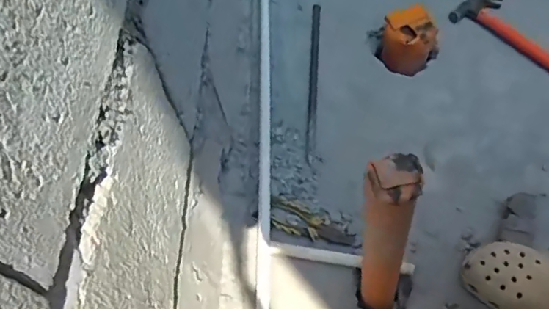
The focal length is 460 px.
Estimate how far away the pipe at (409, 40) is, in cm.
100.2
